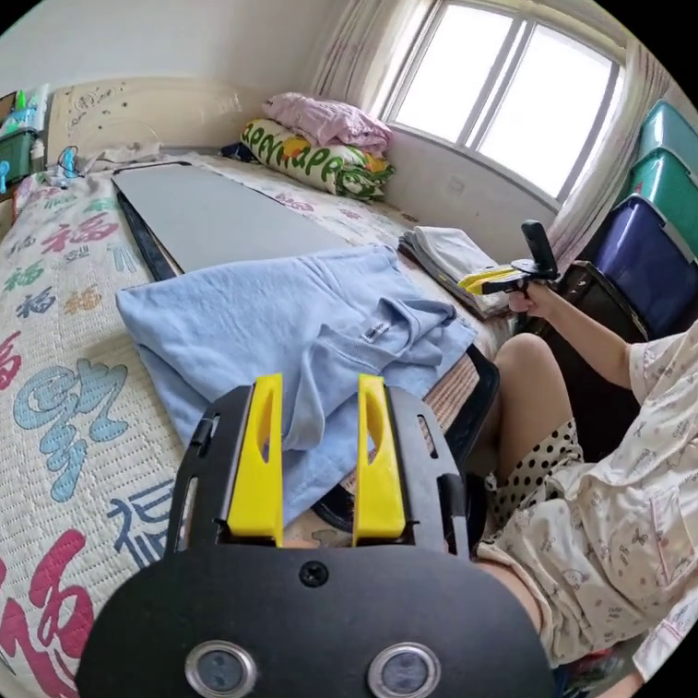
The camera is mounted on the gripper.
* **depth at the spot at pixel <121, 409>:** 27.9 cm
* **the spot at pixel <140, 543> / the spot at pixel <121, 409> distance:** 19.7 cm
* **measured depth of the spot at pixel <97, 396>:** 28.3 cm
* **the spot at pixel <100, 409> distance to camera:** 26.9 cm
